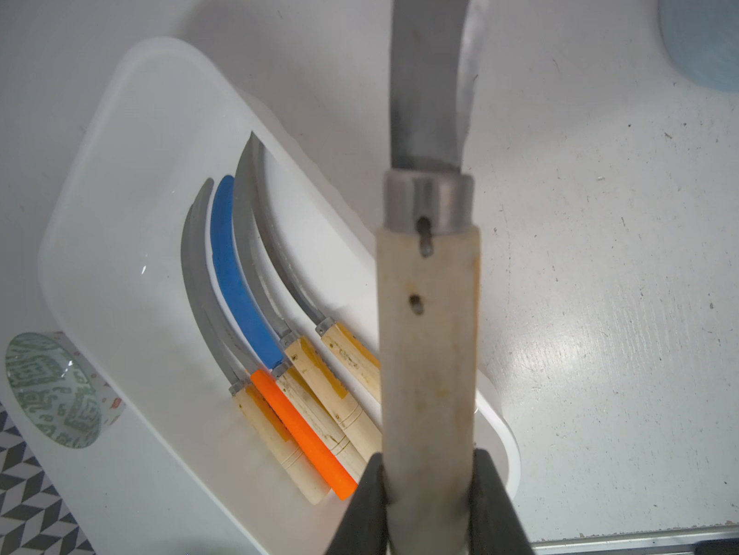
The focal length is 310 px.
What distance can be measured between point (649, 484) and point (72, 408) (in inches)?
22.49

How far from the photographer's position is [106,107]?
213 mm

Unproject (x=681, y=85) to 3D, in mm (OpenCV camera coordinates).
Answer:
(178, -102, 160)

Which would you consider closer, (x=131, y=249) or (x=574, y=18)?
(x=574, y=18)

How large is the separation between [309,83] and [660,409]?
0.34m

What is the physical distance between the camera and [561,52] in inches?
7.04

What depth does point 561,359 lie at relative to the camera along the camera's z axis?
0.709 ft

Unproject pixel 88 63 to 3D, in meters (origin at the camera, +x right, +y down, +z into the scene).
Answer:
(-0.227, -0.163, 0.290)

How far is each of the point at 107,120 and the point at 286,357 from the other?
0.20m

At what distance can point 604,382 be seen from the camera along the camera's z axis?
209 millimetres

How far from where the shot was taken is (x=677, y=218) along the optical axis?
174 mm

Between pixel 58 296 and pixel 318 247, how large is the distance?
0.729ft

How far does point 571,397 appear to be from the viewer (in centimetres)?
21.9

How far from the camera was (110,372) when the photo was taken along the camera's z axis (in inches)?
11.57

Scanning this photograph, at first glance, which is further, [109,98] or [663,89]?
[109,98]

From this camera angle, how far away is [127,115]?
22.1 cm

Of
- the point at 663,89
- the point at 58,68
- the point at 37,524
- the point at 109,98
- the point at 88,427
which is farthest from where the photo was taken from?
the point at 37,524
